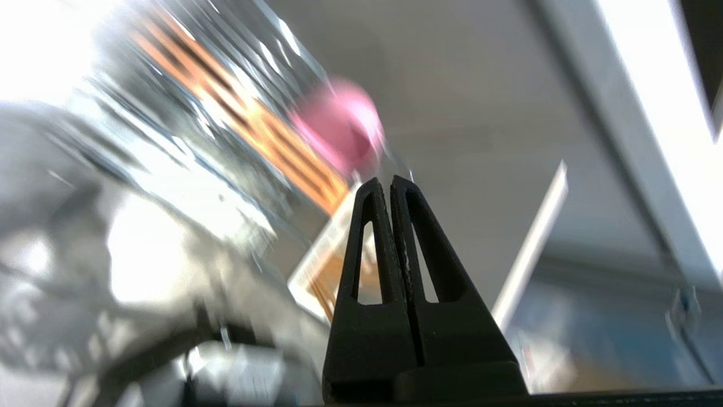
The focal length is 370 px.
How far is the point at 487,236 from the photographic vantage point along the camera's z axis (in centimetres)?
36.7

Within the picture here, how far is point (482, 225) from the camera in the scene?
37.9 cm

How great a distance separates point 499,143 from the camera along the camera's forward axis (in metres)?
0.434

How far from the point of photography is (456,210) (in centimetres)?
41.8

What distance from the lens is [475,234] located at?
1.239 feet

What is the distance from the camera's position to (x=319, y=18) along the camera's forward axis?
1.397ft

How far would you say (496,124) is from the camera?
1.387 feet

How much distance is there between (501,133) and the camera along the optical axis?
1.399 feet

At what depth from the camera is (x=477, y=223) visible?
15.22 inches
